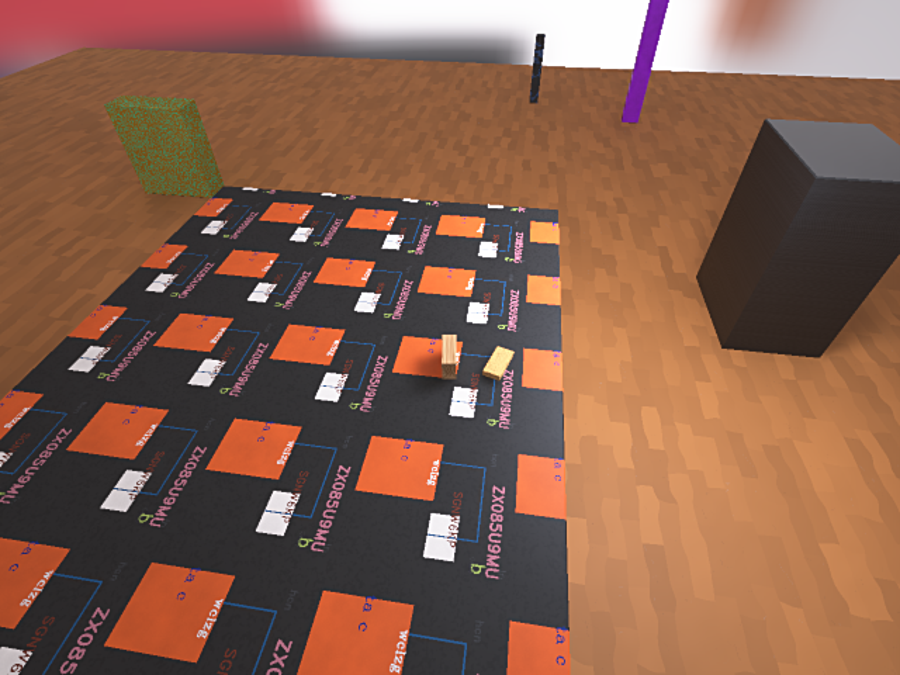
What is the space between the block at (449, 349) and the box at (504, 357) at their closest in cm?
4.3

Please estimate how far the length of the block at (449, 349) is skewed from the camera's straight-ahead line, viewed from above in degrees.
0

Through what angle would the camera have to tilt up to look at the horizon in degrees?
44

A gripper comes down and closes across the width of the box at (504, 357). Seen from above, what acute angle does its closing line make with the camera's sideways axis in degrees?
26

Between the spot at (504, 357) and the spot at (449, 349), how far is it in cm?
9.5

